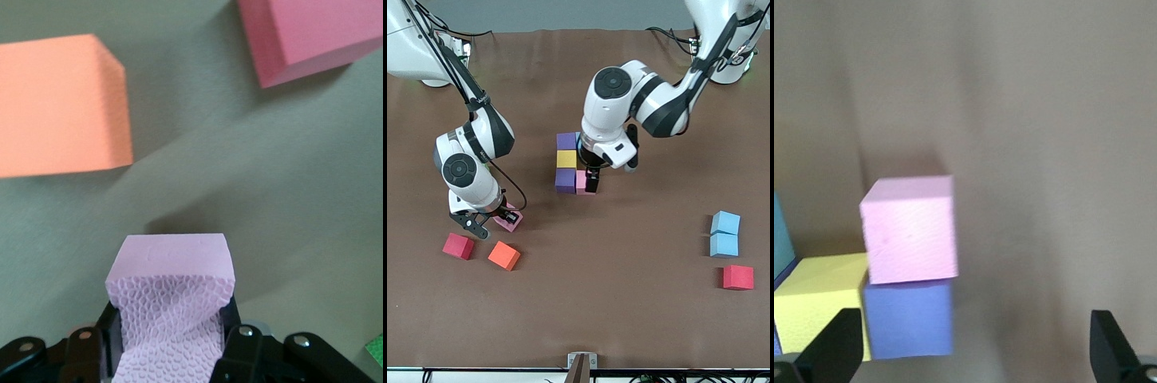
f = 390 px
Question: At what distance from the camera does the pink block near x=910, y=227 appear? Measure in metres. A rough figure will do. Answer in JSON.
Answer: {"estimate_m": 0.26}

Question: At what distance from the camera does the surface at x=1059, y=360 appear? Measure in metres. A rough figure will do. Answer in JSON.
Answer: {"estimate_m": 0.37}

Question: At what distance from the camera does the surface at x=861, y=181 appear? Measure in metres. A rough figure will do. Answer in JSON.
Answer: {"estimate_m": 0.32}

